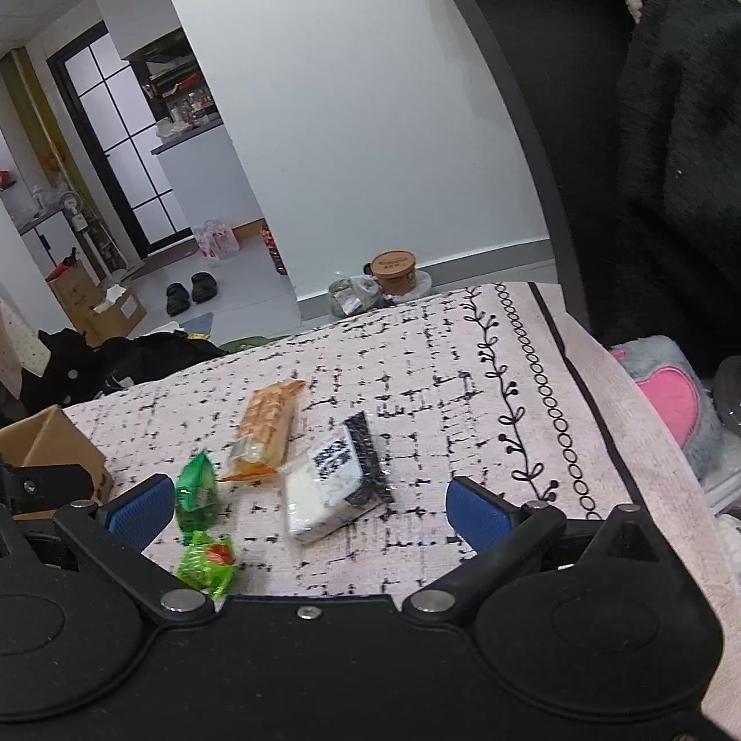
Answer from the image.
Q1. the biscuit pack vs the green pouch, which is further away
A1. biscuit pack

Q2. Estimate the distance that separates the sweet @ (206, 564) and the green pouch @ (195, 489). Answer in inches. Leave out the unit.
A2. 2

